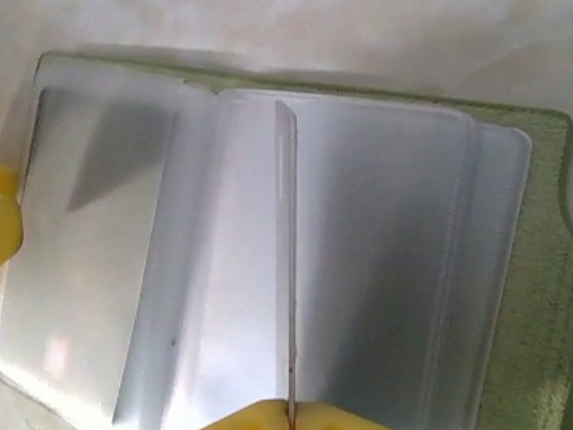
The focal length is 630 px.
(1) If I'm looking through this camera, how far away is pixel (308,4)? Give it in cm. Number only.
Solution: 15.7
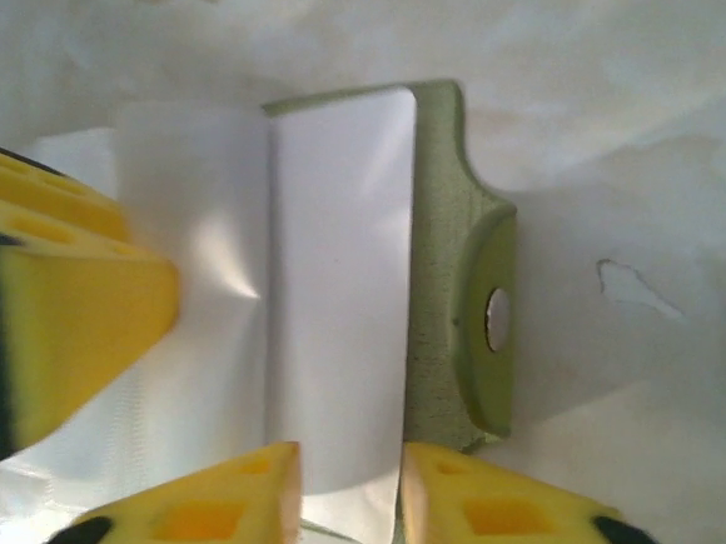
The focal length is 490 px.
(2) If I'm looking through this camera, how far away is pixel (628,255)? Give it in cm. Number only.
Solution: 9.6
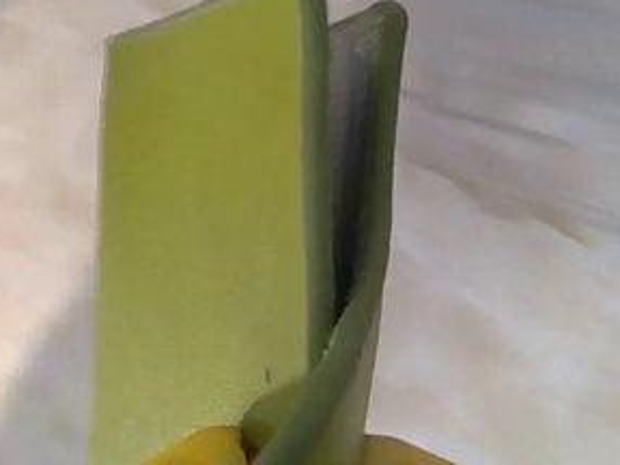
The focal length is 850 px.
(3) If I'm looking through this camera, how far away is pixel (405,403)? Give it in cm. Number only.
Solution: 29.2
